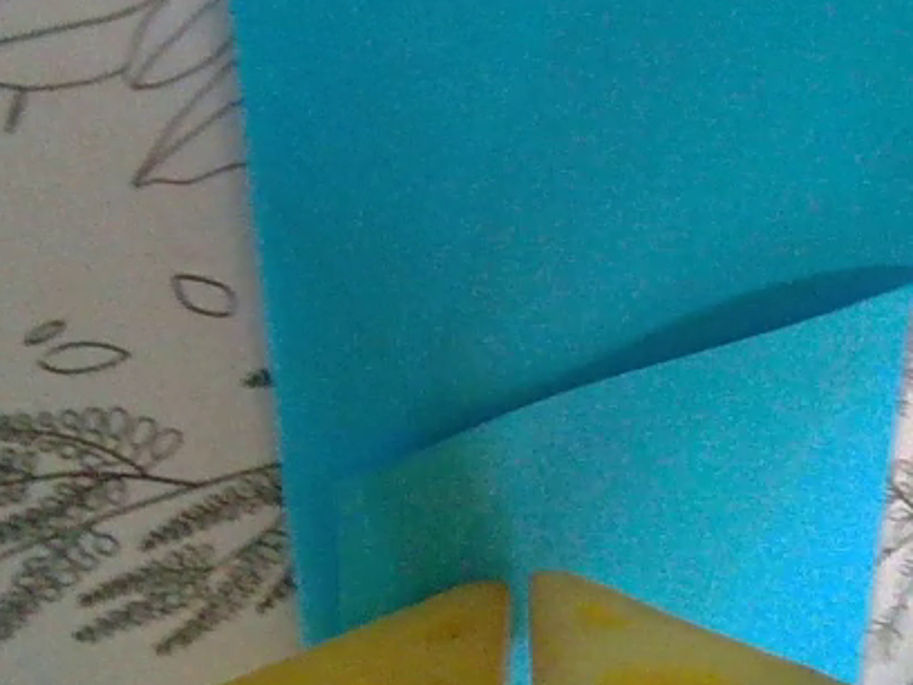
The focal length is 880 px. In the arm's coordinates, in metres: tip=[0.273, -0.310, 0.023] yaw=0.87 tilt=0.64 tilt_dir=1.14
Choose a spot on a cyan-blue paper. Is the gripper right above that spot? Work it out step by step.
Cyan-blue paper: at (594, 27)
Spot straight below the gripper: (489, 590)
Offset right in the image ≈ 0.012 m
Offset up in the image ≈ 0.060 m
Image right, in the arm's axes = (cos(yaw), sin(yaw)) = (cos(0.87), sin(0.87)) = (0.645, 0.764)
Image up, in the arm's axes = (-sin(yaw), cos(yaw)) = (-0.764, 0.645)
Move = offset right × image right + offset up × image up = 0.012 × (0.645, 0.764) + 0.060 × (-0.764, 0.645) = (-0.038, 0.048) m
Target = tip + move = (0.273, -0.310) + (-0.038, 0.048) = (0.235, -0.262) m
Distance to move = √((-0.038)² + 0.048²) = 0.061 m
Lined up (within 0.02 m)? 0.061 ≥ 0.02, so no
